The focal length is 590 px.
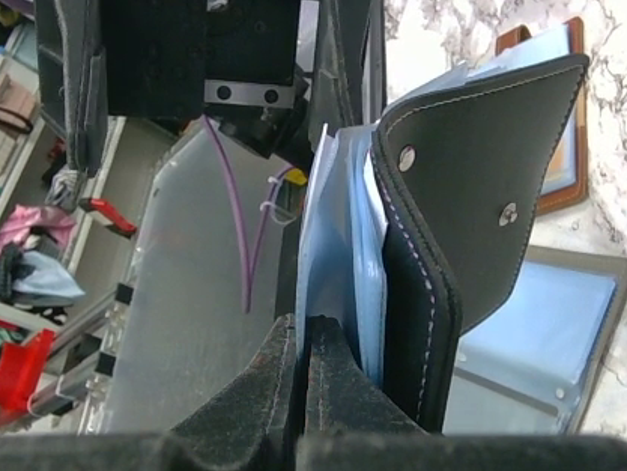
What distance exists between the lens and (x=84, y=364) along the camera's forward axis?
875 mm

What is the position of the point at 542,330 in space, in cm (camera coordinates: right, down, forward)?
(12.9, 5.3, 32.6)

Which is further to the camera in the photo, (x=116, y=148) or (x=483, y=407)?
(x=116, y=148)

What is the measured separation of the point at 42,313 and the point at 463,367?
2.032 meters

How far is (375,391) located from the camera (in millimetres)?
93

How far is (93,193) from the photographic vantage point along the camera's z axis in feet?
8.135

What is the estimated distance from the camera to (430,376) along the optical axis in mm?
104

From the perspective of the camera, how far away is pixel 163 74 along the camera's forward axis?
0.233 meters

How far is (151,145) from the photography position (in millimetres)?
2971

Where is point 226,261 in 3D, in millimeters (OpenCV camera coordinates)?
(-104, 31, 710)

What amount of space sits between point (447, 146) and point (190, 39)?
12.4 centimetres

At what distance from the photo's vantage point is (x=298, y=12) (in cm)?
23.8

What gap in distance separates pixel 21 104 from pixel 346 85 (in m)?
2.512

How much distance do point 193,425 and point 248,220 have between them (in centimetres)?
63.1

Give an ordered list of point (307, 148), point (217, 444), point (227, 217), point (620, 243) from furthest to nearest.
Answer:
point (227, 217) → point (307, 148) → point (620, 243) → point (217, 444)

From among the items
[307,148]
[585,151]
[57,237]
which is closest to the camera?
[585,151]

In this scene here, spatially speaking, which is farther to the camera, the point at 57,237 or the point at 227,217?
the point at 57,237

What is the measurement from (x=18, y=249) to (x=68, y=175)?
1.692 feet

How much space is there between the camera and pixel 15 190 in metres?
2.280

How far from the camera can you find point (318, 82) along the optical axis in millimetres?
205

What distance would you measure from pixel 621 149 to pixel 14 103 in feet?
8.068

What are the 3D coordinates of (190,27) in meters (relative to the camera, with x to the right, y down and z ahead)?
(-0.047, -0.079, 0.228)

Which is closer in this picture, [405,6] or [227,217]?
[405,6]
